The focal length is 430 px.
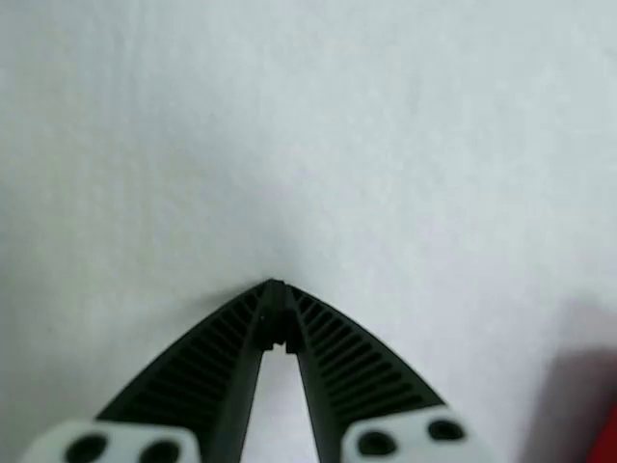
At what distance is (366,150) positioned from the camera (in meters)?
0.121

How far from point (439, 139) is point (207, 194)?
0.066 m

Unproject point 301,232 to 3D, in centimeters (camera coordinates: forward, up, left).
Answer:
(12.5, 0.0, 0.2)

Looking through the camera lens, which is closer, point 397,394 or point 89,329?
point 397,394

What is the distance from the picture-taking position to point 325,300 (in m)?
0.128

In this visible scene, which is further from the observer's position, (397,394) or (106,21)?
(106,21)

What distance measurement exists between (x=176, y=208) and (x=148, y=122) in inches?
0.96

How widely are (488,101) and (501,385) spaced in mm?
86

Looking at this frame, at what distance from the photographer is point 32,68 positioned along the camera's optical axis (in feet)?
0.372

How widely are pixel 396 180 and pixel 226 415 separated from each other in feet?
0.248

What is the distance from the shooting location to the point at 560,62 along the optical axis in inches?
4.68

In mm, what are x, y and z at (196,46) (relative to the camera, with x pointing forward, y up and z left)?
(115, 49, 30)

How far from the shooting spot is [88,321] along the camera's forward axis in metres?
0.127

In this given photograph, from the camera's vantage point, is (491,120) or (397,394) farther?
(491,120)

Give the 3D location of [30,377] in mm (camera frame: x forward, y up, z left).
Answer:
(129, -43, 82)

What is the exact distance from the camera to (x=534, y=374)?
136mm

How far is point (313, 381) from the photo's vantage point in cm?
8.9

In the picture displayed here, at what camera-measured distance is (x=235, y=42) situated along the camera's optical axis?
11.5 centimetres

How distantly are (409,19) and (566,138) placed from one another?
0.180 feet

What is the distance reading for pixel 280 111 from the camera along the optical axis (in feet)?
0.391

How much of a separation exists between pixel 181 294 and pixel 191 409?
0.051 metres
